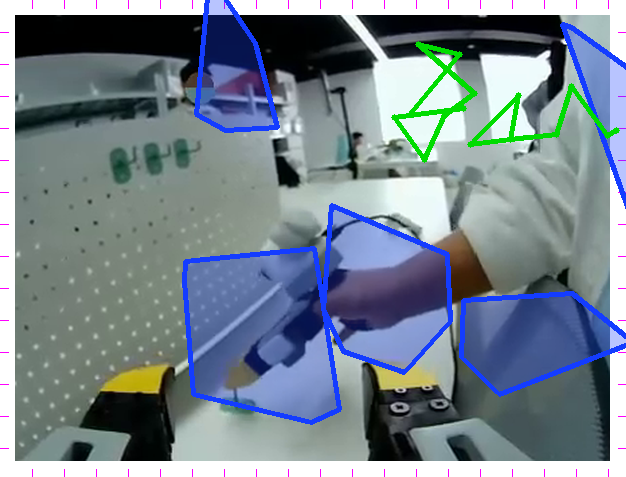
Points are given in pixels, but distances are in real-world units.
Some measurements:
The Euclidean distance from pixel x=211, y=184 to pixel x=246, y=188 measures 89 millimeters.
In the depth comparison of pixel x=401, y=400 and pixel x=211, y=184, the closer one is pixel x=401, y=400.
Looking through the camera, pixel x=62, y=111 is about 1501 millimeters away.
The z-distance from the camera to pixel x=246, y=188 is 511 millimeters.
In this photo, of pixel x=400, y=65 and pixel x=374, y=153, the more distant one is pixel x=400, y=65.
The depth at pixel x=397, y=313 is 262 millimeters.
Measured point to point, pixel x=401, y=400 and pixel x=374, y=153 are 3779 millimeters apart.
